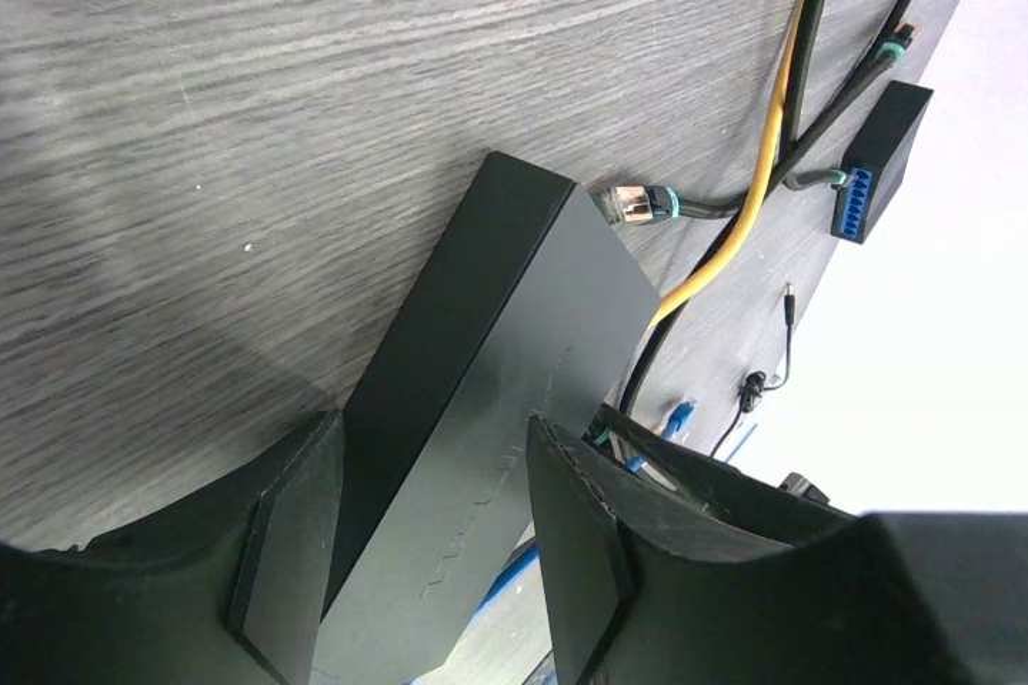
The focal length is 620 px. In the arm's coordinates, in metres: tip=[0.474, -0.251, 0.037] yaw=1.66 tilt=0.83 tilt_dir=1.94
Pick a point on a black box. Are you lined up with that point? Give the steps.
Black box: at (521, 320)
Going straight down, the gripper lands at: (430, 420)
Offset right in the picture ~ 0.025 m
Offset up in the picture ~ 0.020 m
Picture right, in the arm's axes = (cos(yaw), sin(yaw)) = (cos(1.66), sin(1.66)) = (-0.089, 0.996)
Picture up, in the arm's axes = (-sin(yaw), cos(yaw)) = (-0.996, -0.089)
Move = offset right * picture right + offset up * picture up = 0.025 * (-0.089, 0.996) + 0.020 * (-0.996, -0.089) = (-0.022, 0.023) m
New position = tip + move = (0.474, -0.251) + (-0.022, 0.023) = (0.452, -0.228) m
Length of the move = sqrt((-0.022)**2 + 0.023**2) = 0.032 m
Lined up (within 0.02 m)? 0.032 >= 0.02, so no
